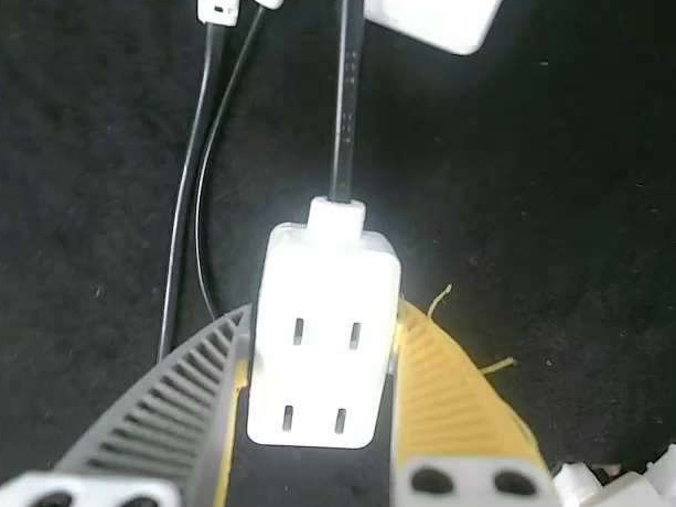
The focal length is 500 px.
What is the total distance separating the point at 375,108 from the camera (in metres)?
0.139

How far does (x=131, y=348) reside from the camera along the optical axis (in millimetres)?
172

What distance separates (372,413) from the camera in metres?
0.122

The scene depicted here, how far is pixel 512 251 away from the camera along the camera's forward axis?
17.0cm

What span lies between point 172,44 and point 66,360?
0.373ft

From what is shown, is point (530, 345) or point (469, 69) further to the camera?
point (530, 345)

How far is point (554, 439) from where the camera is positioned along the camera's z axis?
0.723 ft

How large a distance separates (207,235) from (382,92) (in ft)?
0.220

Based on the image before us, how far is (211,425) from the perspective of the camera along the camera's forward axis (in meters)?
0.090

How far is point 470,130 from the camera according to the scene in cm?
14.6

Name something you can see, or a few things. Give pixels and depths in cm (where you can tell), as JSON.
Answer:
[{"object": "white outlet socket block", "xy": [323, 362], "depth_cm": 11.5}, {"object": "black cord", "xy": [344, 103]}]

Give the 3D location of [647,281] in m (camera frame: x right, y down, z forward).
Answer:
(0.110, 0.010, 0.183)

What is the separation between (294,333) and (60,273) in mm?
89

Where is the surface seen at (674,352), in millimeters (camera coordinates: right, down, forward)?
(133, 39, 203)

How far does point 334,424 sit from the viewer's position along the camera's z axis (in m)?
0.123

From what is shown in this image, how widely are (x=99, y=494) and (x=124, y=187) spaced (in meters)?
0.095

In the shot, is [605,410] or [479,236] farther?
[605,410]

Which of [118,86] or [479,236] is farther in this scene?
[479,236]
